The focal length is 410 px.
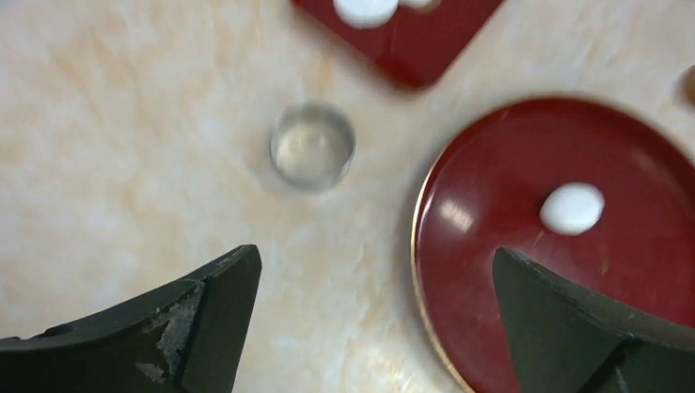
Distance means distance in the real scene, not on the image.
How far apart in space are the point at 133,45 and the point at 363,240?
0.904 feet

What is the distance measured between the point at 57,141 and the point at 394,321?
0.323 meters

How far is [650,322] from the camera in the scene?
7.6 centimetres

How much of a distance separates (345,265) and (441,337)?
0.324 feet

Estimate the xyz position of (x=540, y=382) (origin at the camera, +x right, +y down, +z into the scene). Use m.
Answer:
(0.051, 0.049, 0.102)

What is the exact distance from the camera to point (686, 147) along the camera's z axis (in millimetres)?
389

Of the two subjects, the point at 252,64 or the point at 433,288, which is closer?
the point at 433,288

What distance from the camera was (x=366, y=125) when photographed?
377 millimetres

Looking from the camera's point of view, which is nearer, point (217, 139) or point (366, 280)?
point (366, 280)

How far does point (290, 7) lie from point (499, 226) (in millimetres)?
289

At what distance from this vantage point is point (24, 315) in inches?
12.71

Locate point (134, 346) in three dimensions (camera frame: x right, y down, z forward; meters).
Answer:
(-0.039, 0.028, 0.076)

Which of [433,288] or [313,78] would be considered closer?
[433,288]

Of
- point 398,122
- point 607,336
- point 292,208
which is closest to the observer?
point 607,336

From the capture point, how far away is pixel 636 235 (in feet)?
1.176

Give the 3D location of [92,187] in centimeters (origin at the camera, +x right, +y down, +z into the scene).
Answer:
(-21.2, -0.7, 35.0)

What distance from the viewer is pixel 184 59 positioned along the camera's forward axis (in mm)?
384

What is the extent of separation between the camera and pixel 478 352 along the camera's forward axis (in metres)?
0.327

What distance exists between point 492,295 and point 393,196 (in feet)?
0.396

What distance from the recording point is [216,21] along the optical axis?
396mm

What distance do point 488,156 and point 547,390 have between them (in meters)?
0.299

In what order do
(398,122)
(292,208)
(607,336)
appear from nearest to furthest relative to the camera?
(607,336), (292,208), (398,122)

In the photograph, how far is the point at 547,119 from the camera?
384 mm
